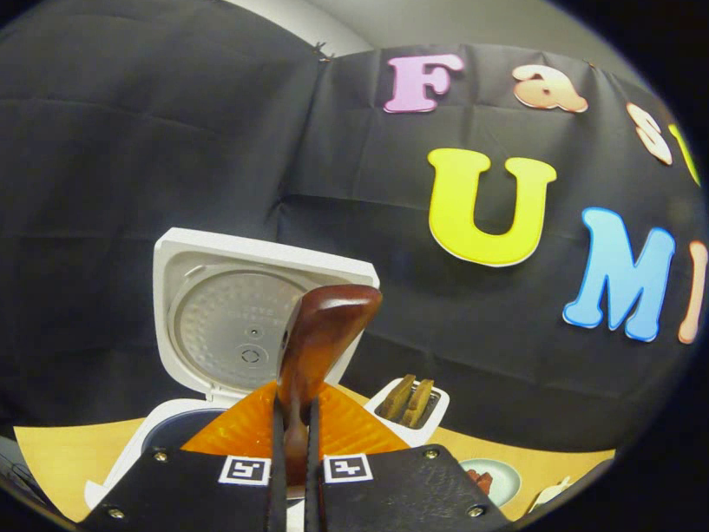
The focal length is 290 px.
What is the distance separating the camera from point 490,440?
53.6 centimetres

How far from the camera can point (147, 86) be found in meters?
0.514

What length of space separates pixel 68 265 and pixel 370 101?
1219 millimetres

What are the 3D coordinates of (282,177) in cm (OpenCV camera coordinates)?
(-27.5, -40.4, 103.3)

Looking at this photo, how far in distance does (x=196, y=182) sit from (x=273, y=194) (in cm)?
32.3

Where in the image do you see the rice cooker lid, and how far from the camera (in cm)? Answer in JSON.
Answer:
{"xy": [246, 319], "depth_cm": 26.1}

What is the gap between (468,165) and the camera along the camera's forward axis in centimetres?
66.8

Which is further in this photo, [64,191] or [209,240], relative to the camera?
[64,191]

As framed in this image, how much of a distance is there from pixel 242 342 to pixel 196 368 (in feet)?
0.243

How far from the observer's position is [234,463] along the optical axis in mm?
57

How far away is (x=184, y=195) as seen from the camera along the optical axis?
74.9 cm

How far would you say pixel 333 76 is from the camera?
98.9cm

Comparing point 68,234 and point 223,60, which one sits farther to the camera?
point 223,60

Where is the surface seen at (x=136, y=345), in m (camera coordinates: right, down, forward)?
(-0.753, 0.336, 0.726)

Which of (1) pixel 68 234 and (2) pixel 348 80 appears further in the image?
(2) pixel 348 80

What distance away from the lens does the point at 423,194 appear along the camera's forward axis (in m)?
0.734

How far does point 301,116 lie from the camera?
1046 mm

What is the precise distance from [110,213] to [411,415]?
0.941 m
